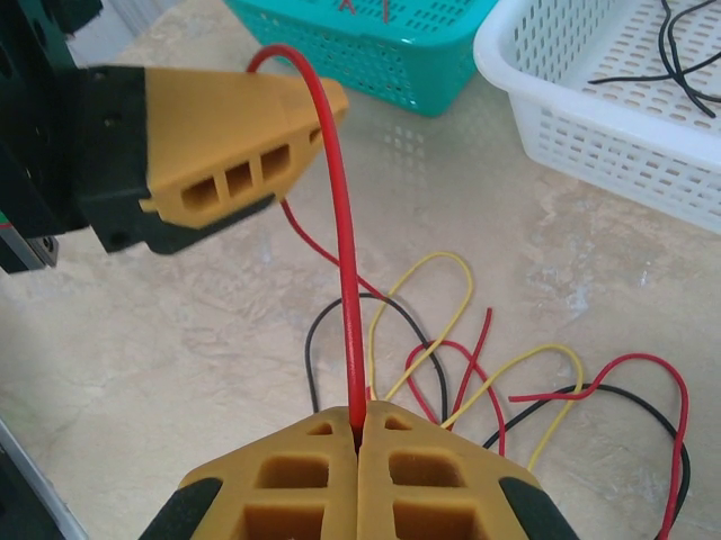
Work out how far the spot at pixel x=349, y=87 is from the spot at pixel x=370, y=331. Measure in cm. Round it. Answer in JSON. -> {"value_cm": 23}
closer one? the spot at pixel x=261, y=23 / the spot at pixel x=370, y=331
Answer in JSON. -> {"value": "spot at pixel x=370, y=331"}
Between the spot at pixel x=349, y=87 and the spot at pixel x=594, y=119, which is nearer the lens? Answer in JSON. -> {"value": "spot at pixel x=594, y=119"}
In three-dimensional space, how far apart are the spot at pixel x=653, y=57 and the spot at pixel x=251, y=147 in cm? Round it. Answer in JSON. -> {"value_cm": 37}
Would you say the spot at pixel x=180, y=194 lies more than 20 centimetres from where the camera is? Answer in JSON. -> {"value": false}
